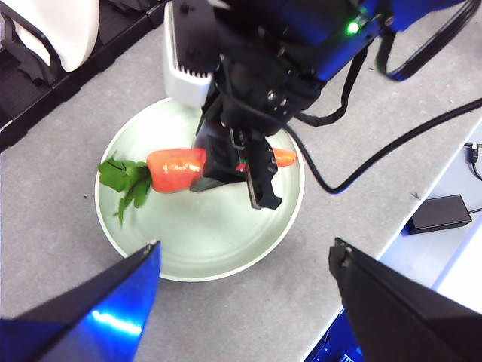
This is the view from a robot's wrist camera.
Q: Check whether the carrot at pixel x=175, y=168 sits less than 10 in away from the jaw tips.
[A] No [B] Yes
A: [B]
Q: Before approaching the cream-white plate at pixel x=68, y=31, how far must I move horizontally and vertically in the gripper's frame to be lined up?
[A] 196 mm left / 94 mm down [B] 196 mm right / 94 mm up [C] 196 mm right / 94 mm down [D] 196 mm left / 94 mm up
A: [D]
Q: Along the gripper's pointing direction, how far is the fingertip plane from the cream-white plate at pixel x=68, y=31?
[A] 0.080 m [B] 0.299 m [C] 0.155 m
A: [B]
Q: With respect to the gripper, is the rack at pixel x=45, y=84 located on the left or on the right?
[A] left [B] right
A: [A]
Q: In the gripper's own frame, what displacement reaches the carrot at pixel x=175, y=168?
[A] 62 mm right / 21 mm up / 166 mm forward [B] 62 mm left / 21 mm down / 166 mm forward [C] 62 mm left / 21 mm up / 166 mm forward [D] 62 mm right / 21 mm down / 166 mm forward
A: [B]
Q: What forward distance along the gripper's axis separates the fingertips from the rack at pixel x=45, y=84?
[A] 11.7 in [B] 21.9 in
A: [A]
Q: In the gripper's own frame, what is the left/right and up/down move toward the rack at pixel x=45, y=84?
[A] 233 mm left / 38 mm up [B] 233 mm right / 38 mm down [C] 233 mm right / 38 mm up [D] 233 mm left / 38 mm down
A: [A]
